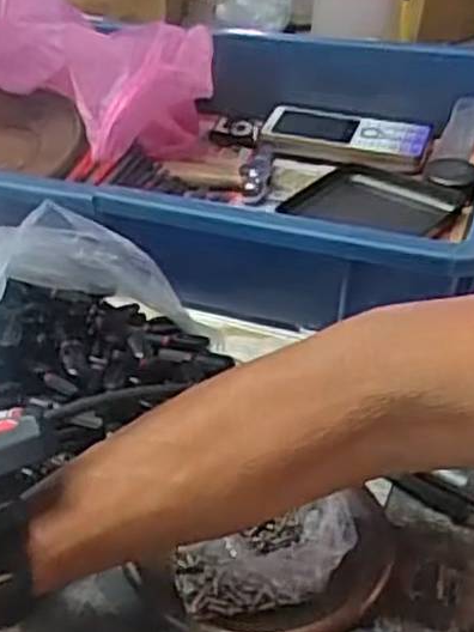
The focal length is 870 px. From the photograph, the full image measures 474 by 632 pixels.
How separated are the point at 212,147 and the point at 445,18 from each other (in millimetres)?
305

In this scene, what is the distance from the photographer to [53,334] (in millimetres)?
448

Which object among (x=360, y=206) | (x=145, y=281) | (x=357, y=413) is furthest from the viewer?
(x=360, y=206)

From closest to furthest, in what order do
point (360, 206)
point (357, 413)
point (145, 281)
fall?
point (357, 413), point (145, 281), point (360, 206)

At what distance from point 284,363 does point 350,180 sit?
14.52 inches

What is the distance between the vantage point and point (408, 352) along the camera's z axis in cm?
29.1

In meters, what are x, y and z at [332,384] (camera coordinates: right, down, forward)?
(0.031, 0.023, 0.293)

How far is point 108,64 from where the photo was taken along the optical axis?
0.567 metres

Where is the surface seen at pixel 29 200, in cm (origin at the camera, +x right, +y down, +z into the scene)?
(-12.5, -6.9, 51.6)

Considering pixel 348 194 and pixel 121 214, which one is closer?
pixel 121 214

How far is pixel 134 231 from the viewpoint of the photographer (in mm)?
506

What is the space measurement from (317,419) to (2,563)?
12.0cm

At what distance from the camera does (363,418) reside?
0.295 meters

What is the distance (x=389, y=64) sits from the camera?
67.3 cm

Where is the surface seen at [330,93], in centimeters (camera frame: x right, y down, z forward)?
(7.1, -17.1, 70.9)

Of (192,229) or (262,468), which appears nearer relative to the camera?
(262,468)

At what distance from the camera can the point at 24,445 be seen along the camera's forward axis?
0.285 meters

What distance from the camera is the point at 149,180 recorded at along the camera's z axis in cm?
61.2

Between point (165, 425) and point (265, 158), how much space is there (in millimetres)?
385

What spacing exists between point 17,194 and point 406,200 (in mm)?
272

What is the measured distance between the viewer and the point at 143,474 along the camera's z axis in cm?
30.1

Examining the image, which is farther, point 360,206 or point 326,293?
point 360,206

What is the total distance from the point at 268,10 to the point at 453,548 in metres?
0.668
